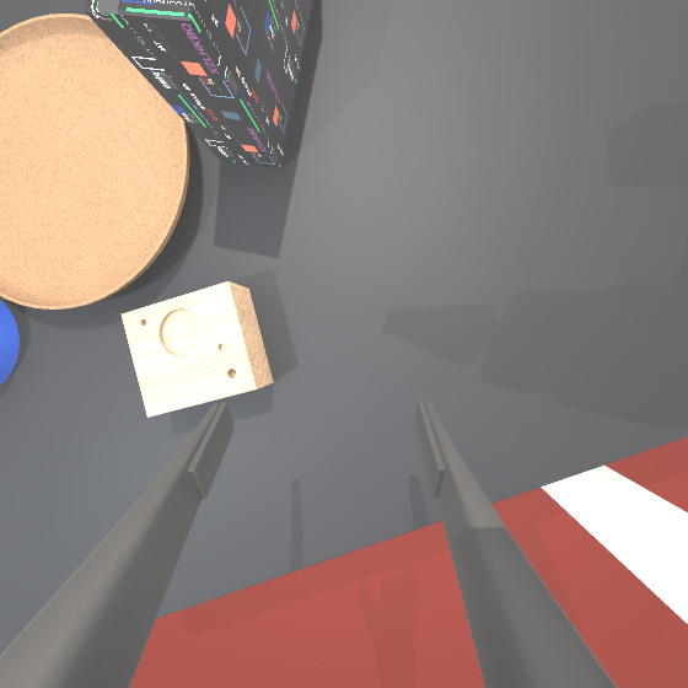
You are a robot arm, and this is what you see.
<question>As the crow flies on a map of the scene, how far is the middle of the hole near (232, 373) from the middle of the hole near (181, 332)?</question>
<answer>Around 44 mm</answer>
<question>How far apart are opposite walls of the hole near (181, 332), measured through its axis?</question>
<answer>Around 33 mm</answer>
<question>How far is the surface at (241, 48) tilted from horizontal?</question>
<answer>Around 90 deg</answer>
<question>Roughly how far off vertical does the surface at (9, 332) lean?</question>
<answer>Around 3 deg</answer>
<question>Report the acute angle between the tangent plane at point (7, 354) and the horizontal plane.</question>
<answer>Around 87 deg</answer>
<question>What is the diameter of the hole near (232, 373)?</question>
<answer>Around 6 mm</answer>
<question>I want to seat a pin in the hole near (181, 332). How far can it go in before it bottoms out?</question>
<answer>Around 3 mm</answer>
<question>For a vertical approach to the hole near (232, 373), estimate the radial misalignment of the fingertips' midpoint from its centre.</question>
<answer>Around 74 mm</answer>
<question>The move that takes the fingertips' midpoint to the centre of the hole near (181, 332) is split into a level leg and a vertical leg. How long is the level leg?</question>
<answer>Around 114 mm</answer>
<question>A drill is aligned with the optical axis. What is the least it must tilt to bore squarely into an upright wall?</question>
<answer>Around 83 deg</answer>
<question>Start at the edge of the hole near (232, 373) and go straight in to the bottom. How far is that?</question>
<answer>Around 6 mm</answer>
